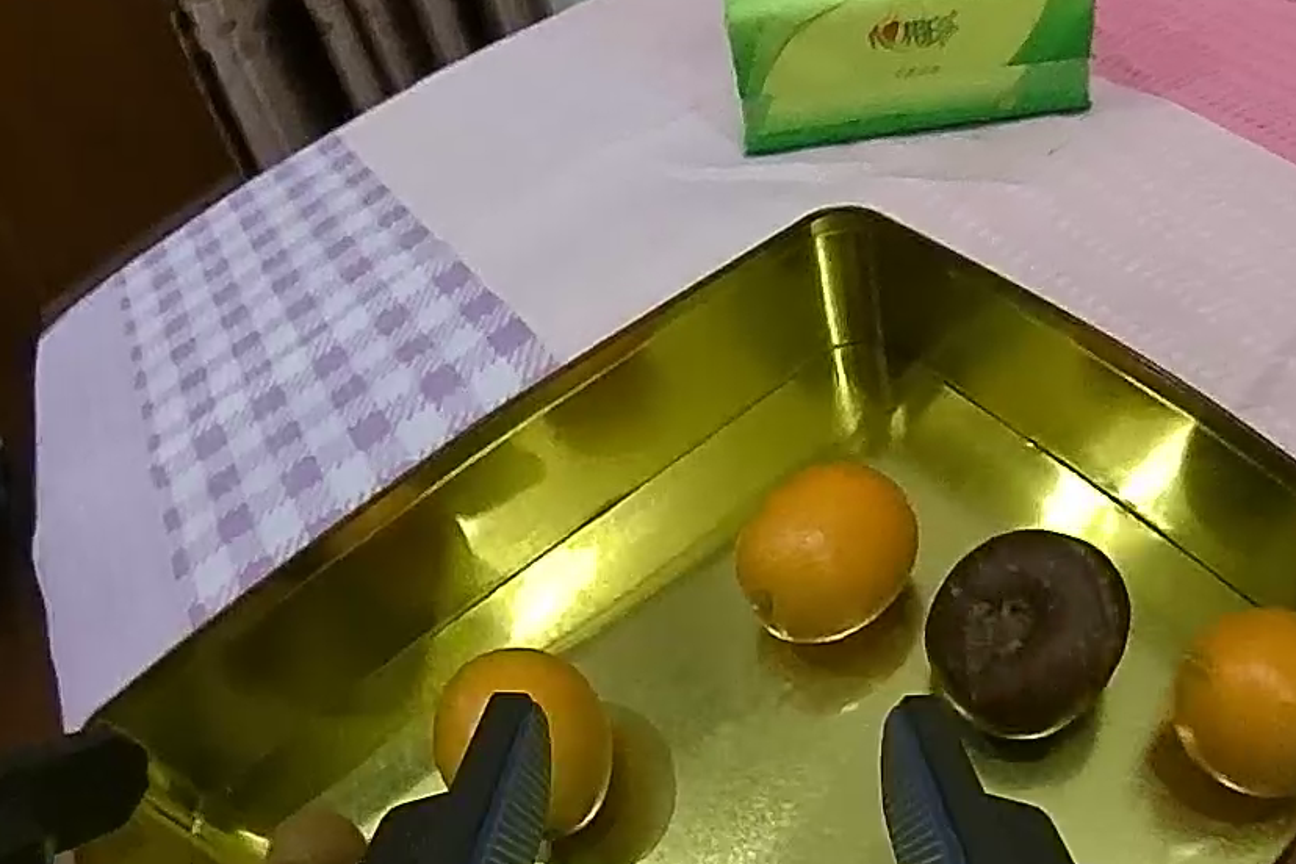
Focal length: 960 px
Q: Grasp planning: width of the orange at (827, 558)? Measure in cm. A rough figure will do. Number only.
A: 4
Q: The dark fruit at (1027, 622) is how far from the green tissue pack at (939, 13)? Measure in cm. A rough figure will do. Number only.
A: 22
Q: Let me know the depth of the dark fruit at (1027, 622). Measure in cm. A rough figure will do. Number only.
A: 17
